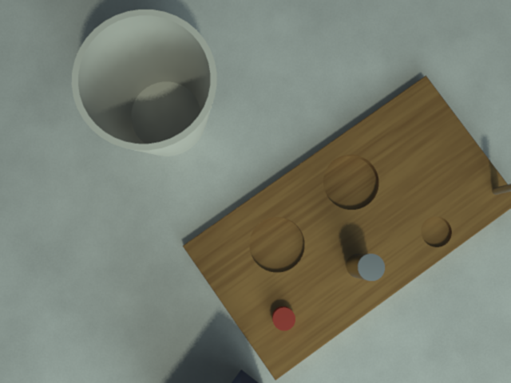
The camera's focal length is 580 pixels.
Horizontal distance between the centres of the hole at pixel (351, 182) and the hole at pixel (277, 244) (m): 0.06
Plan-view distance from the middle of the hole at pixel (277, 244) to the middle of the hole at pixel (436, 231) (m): 0.09
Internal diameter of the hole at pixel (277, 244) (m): 0.03
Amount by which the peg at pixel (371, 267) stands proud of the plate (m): 0.04
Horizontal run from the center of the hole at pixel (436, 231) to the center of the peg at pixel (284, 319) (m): 0.10
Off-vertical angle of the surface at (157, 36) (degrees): 8
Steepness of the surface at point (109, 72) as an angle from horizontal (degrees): 82
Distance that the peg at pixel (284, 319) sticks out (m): 0.01
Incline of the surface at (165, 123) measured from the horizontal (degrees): 0
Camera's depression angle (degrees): 84
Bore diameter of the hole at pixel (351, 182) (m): 0.03
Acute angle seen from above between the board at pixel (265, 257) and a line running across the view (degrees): 35
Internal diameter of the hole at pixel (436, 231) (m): 0.02
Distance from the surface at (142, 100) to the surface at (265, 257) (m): 0.12
